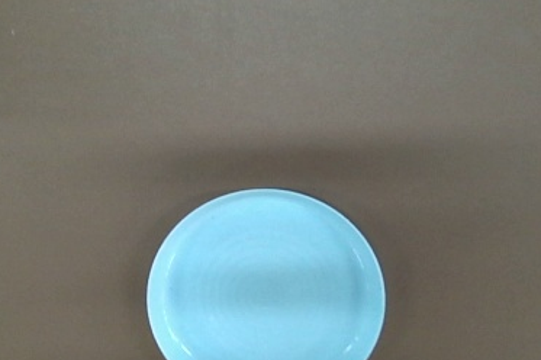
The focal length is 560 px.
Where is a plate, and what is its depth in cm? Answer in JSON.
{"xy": [269, 301], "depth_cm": 45.2}
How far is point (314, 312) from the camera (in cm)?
45.2
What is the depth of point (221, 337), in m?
0.463
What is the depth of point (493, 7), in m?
0.382
